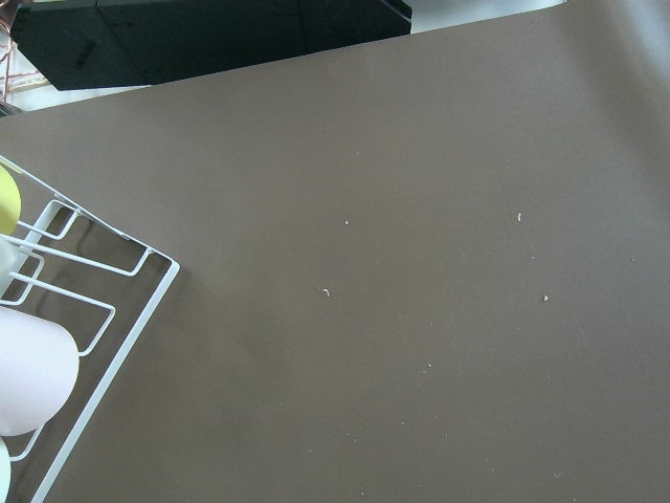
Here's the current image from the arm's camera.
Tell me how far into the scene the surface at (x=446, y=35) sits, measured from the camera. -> It's about 0.469 metres away.
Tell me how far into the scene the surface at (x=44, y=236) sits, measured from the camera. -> It's about 0.406 metres away.
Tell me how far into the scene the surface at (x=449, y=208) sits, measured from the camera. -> It's about 0.419 metres away.
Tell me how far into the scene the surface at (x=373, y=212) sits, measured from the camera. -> It's about 0.422 metres away.
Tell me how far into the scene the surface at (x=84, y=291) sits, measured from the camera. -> It's about 0.412 metres away.
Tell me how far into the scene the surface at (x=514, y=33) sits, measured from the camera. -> It's about 0.466 metres away.
